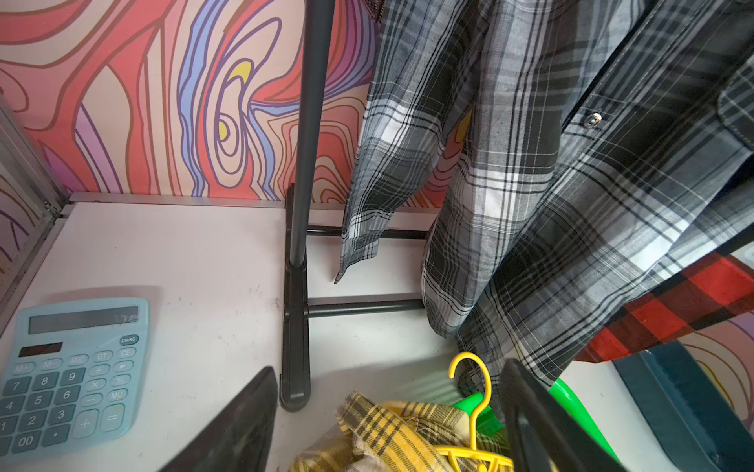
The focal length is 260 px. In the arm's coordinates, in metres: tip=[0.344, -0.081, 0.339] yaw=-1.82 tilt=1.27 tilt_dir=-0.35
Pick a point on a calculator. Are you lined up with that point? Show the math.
Calculator: at (72, 376)
Where the gripper would land if lowered vertically: below the image
Error right in the image ≈ -0.257 m
Error up in the image ≈ 0.069 m
Image right, in the arm's axes = (cos(yaw), sin(yaw)) = (cos(-1.82), sin(-1.82)) = (-0.247, -0.969)
Image up, in the arm's axes = (-sin(yaw), cos(yaw)) = (0.969, -0.247)
Move = error right × image right + error up × image up = -0.257 × (-0.247, -0.969) + 0.069 × (0.969, -0.247) = (0.130, 0.232) m
Goal = tip + move = (0.344, -0.081) + (0.130, 0.232) = (0.474, 0.151) m
Length of the move = √(0.130² + 0.232²) = 0.266 m
Lined up (within 0.02 m)? 0.266 ≥ 0.02, so no
